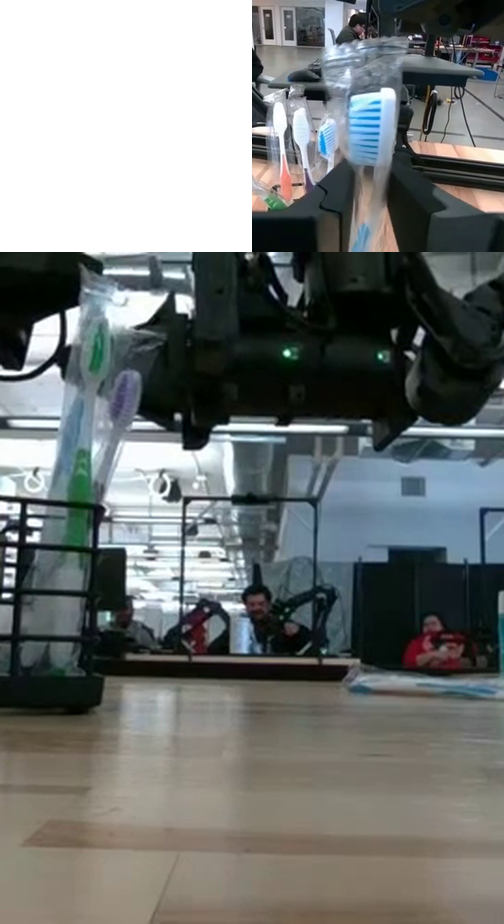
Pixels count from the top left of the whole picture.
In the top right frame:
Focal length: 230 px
- how far is the wrapped toothbrush seen at (370, 133) away from the gripper tips
- It measures 0.023 m.
